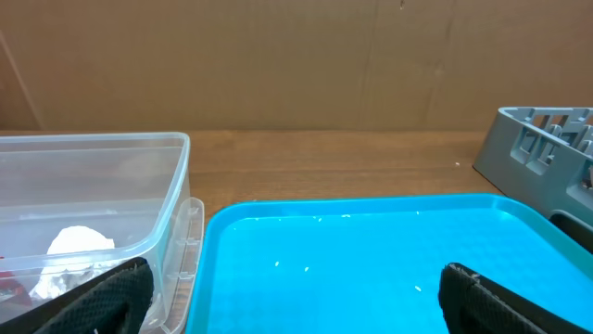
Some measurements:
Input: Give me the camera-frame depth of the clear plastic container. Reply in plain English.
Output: The z-distance from the camera to the clear plastic container is 36.6 centimetres.
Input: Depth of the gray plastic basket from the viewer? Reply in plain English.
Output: Looking through the camera, the gray plastic basket is about 39.7 centimetres away.
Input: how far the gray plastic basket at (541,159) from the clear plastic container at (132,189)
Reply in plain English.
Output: A string stretched from the gray plastic basket at (541,159) to the clear plastic container at (132,189) would measure 52.9 centimetres.
